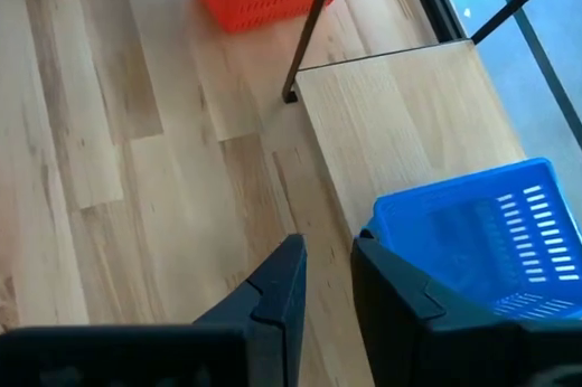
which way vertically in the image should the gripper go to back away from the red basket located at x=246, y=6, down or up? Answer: down
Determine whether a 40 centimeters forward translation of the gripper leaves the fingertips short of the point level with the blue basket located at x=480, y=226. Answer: no
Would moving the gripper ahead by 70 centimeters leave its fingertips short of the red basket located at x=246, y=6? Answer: no
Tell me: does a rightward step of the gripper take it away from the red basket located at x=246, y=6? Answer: yes
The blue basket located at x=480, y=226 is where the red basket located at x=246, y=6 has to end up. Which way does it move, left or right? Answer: right
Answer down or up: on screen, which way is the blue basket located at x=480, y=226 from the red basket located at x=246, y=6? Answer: down
